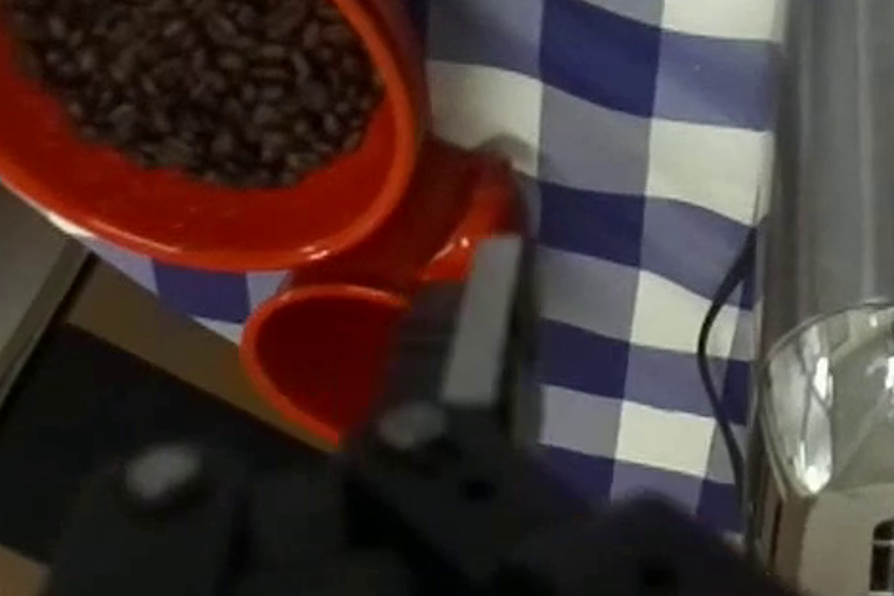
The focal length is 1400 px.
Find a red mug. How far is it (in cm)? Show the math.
Location: (325, 325)
Endpoints: (272, 406), (504, 163)
Size in the image = sqrt((504 - 272)^2 + (406 - 163)^2) = 336 px
True size: about 12.2 cm
Distance = focal length * true size / size in the image = 1400 * 12.2 / 336 = 50.8 cm
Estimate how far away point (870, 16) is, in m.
0.34
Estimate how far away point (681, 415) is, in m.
0.60
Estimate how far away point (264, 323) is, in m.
0.47
